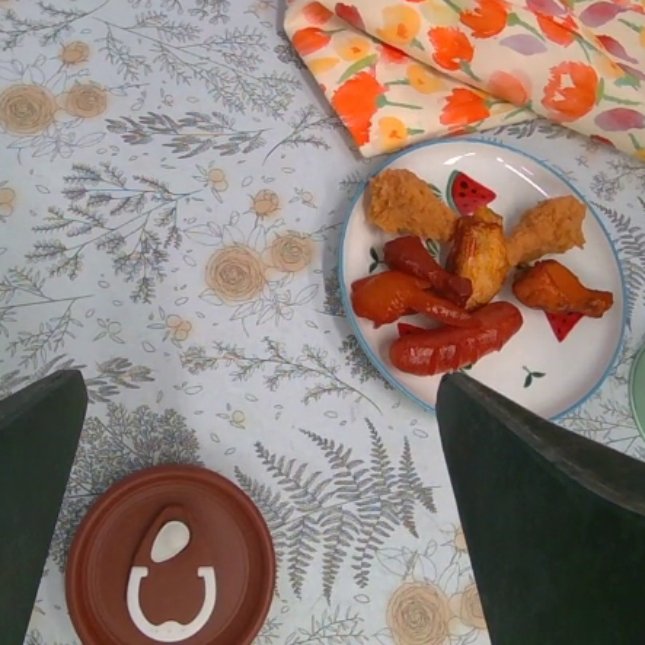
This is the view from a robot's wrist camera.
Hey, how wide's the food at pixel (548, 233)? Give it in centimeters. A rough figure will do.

3cm

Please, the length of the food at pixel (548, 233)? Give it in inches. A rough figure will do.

2in

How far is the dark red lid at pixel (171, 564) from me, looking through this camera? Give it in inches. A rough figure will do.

13in

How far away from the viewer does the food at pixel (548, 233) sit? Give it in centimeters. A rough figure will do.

42cm

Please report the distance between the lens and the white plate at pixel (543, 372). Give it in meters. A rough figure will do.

0.42m

